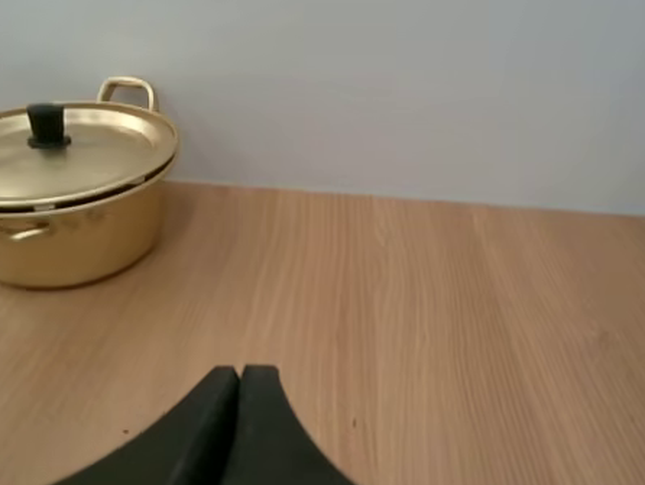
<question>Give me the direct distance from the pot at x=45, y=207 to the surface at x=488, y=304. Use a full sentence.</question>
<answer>The actual distance between the pot at x=45, y=207 and the surface at x=488, y=304 is close to 27.8cm.</answer>
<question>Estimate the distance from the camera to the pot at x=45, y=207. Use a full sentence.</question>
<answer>The estimated depth of the pot at x=45, y=207 from the camera is 31.0cm.</answer>
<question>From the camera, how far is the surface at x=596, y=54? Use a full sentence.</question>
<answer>Relative to the camera, the surface at x=596, y=54 sits at a depth of 42.1cm.</answer>
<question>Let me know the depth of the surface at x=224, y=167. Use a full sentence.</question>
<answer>Seen from the camera, the surface at x=224, y=167 lies at a depth of 49.0cm.</answer>
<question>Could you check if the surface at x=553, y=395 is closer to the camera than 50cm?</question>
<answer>Yep</answer>
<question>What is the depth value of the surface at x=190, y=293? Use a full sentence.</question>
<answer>The range from the camera to the surface at x=190, y=293 is 36.4cm.</answer>
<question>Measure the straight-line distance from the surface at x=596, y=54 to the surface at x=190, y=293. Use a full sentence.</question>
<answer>distance from the surface at x=596, y=54 to the surface at x=190, y=293 is roughly 34.5cm</answer>
